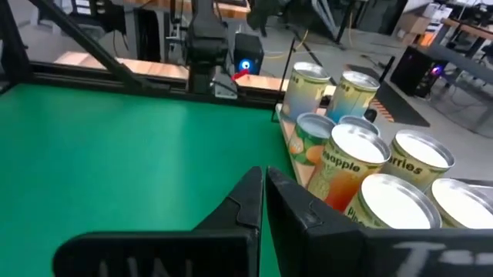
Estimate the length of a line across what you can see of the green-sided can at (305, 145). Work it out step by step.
Physical size ≈ 8.1 cm
Edges: (298, 162), (319, 115)
Size in the image = sqrt((319 - 298)^2 + (162 - 115)^2) = 51 px
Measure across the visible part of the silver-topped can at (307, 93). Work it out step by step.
Physical size ≈ 6.0 cm
Edges: (287, 87), (321, 97)
Size in the image = sqrt((321 - 287)^2 + (97 - 87)^2) = 35 px
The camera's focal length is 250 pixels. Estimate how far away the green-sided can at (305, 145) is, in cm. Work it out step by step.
Depth = focal length * physical size / size in the image = 250 * 8.1 / 51 = 39.7 cm
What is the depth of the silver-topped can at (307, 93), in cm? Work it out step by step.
Depth = focal length * physical size / size in the image = 250 * 6.0 / 35 = 42.9 cm
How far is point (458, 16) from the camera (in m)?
2.756
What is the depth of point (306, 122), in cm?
38.1
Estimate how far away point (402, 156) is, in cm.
28.2
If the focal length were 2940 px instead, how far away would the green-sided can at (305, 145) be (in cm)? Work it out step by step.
Depth = focal length * physical size / size in the image = 2940 * 8.1 / 51 = 466.9 cm
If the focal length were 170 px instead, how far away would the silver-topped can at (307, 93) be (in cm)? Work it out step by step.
Depth = focal length * physical size / size in the image = 170 * 6.0 / 35 = 29.1 cm
